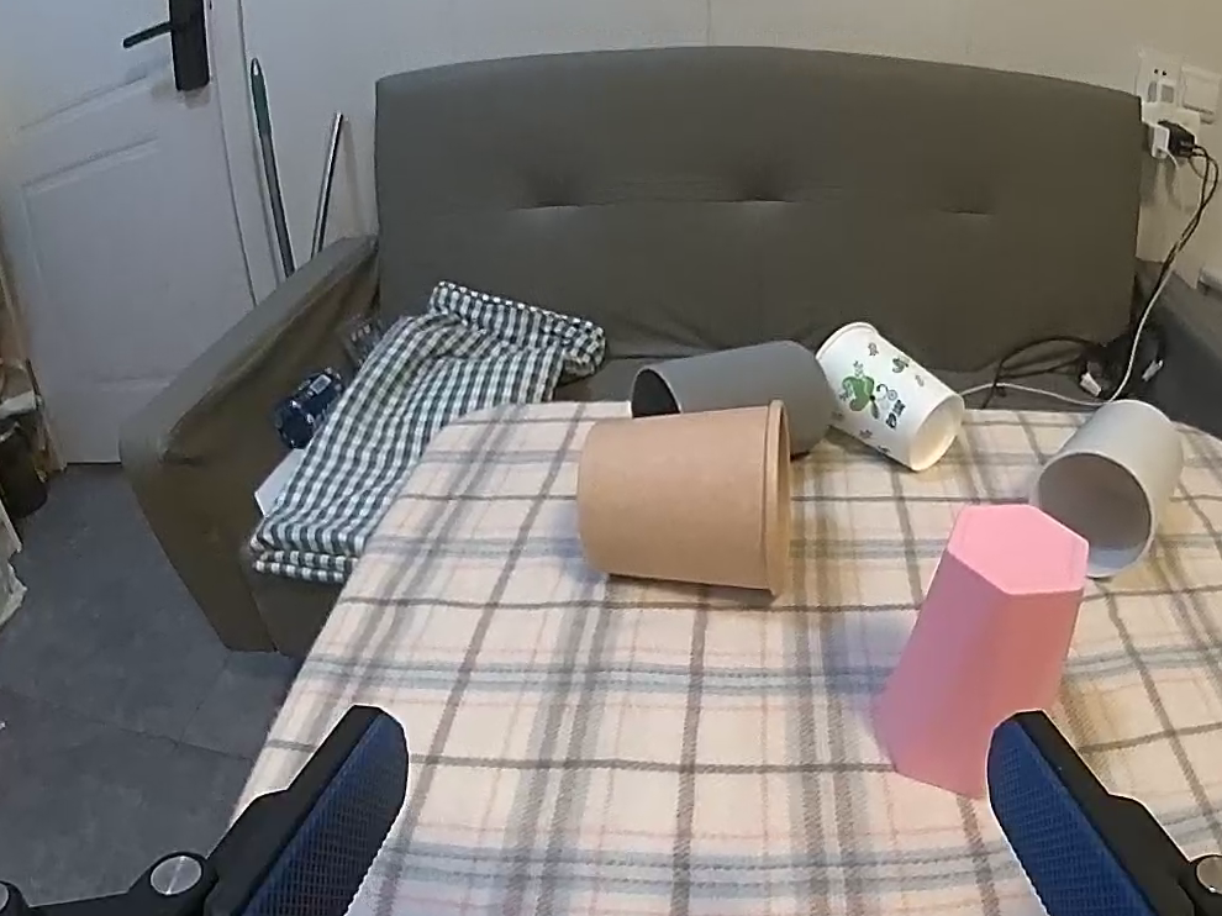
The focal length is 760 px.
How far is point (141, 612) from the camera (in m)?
1.059
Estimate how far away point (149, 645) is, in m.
1.000
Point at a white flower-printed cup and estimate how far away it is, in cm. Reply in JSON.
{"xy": [891, 404], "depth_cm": 42.9}
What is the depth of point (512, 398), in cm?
86.0
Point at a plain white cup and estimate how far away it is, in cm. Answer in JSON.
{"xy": [1104, 499], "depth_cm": 36.9}
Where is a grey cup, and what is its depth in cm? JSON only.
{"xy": [774, 370], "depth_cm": 42.4}
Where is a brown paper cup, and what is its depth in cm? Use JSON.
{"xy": [685, 493], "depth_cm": 31.8}
